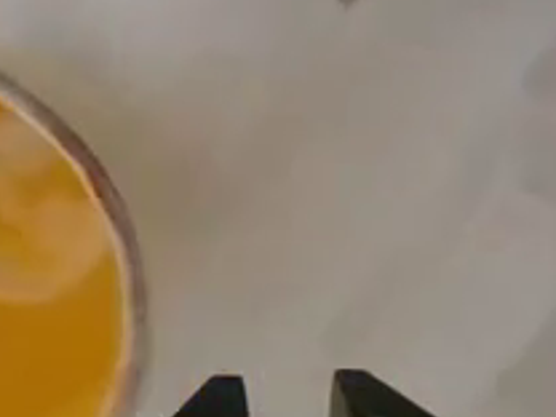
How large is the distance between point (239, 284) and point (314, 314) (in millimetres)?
23

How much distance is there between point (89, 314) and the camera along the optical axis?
226 mm

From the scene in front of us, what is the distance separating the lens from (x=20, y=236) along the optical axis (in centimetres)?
22.6

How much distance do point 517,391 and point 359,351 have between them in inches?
1.87

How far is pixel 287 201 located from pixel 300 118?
0.022 m

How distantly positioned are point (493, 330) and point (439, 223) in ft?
0.116

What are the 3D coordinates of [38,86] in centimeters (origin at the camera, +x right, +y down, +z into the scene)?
(-6.3, -3.2, 22.5)

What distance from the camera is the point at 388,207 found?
0.784 ft

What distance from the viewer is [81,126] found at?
228 mm

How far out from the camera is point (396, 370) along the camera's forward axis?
24.9 centimetres

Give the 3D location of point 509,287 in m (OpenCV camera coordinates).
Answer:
(0.063, 0.022, 0.247)

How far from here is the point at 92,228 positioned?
23.0 cm

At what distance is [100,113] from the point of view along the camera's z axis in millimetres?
228

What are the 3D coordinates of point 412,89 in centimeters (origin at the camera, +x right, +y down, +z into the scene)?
(3.4, -3.1, 23.3)

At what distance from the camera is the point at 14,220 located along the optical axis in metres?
0.225

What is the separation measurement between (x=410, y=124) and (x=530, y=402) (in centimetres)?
8.9

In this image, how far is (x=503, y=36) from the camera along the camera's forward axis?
233 mm

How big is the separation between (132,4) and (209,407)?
156 mm
